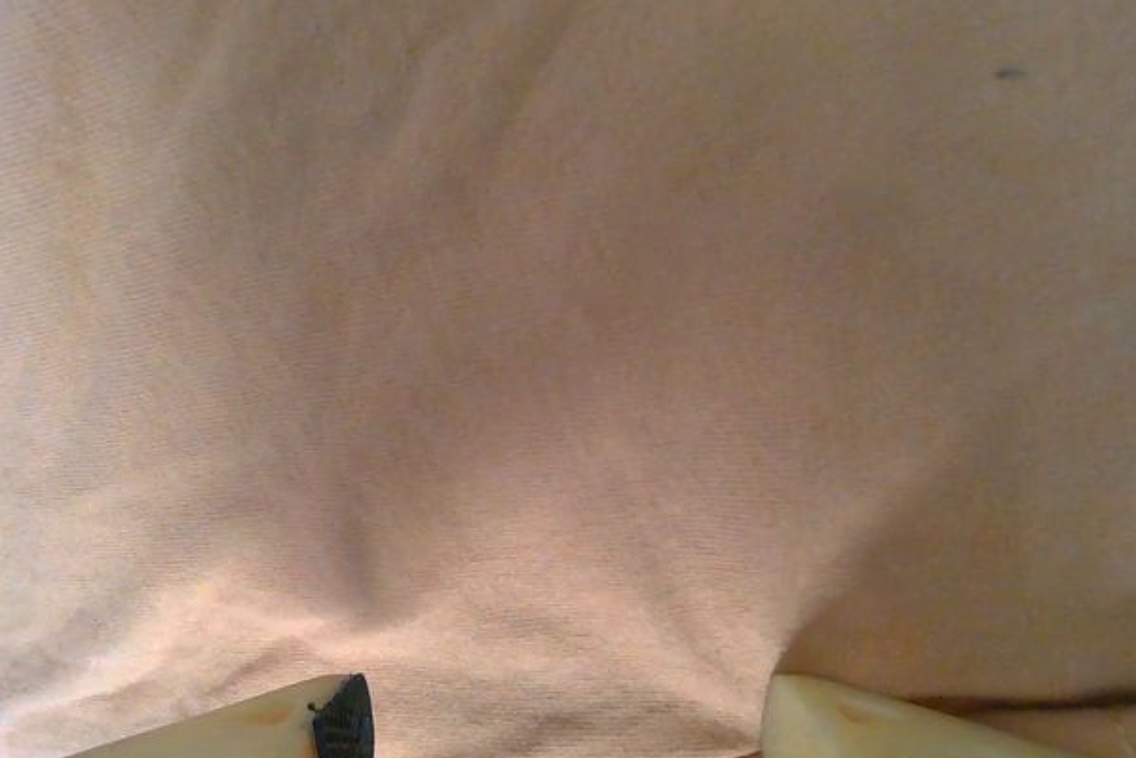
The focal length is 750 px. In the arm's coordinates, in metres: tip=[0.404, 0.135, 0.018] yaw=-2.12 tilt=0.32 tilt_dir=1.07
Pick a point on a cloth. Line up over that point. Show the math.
Cloth: at (572, 350)
Where the gripper would land: (586, 666)
Offset right in the picture ≈ -0.002 m
Offset up in the picture ≈ 0.045 m
Picture right, in the arm's axes = (cos(yaw), sin(yaw)) = (cos(-2.12), sin(-2.12)) = (-0.522, -0.853)
Picture up, in the arm's axes = (-sin(yaw), cos(yaw)) = (0.853, -0.522)
Move = offset right × picture right + offset up × picture up = -0.002 × (-0.522, -0.853) + 0.045 × (0.853, -0.522) = (0.039, -0.022) m
Target = tip + move = (0.404, 0.135) + (0.039, -0.022) = (0.443, 0.113) m
Length of the move = √(0.039² + (-0.022)²) = 0.045 m
Lined up to begin with (within 0.02 m)? 0.045 ≥ 0.02, so no
